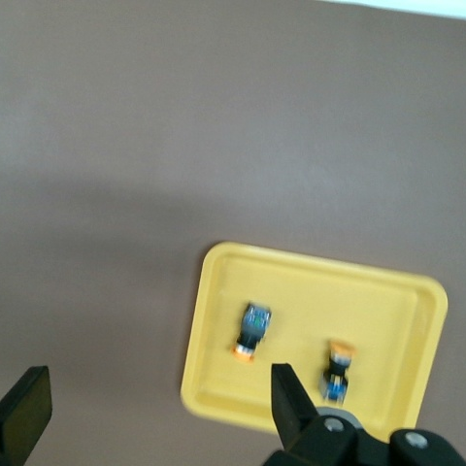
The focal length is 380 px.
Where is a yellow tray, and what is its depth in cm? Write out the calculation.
Pixel: (389, 313)
Edge pixels: (192, 326), (430, 368)
Size in the image = √((430 - 192)² + (368 - 326)²) = 242 px
True size ≈ 33.5 cm
Depth = focal length · true size / size in the image = 380 · 33.5 / 242 = 52.6 cm
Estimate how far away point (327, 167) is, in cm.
52.0
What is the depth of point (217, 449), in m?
0.589
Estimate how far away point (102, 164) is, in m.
0.555
